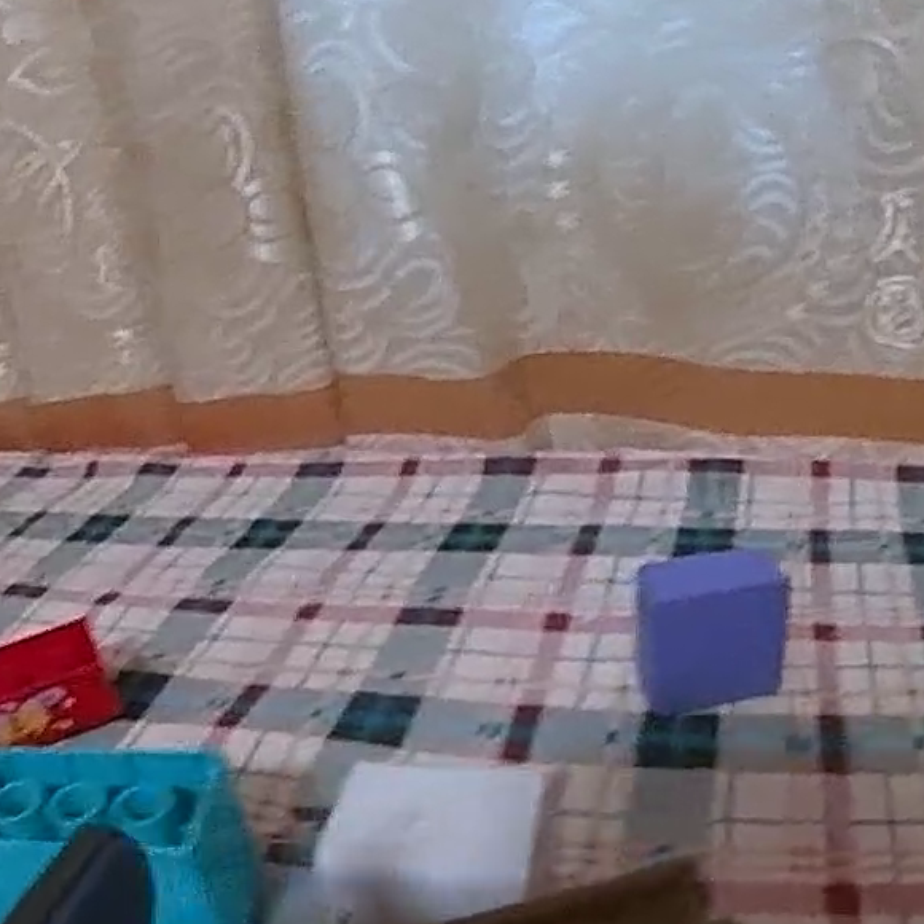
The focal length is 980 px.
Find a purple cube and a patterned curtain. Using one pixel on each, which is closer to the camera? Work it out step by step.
Purple cube: at (708, 626), depth: about 25.7 cm
Patterned curtain: at (585, 21), depth: about 35.9 cm
Comparison: 25.7 < 35.9
Closer to the camera: purple cube
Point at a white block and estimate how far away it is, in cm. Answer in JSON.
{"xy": [438, 835], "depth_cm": 20.1}
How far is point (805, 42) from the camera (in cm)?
31.9
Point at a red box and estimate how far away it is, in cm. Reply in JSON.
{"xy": [8, 696], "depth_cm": 24.7}
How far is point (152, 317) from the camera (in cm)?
43.2
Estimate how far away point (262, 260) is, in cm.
40.2
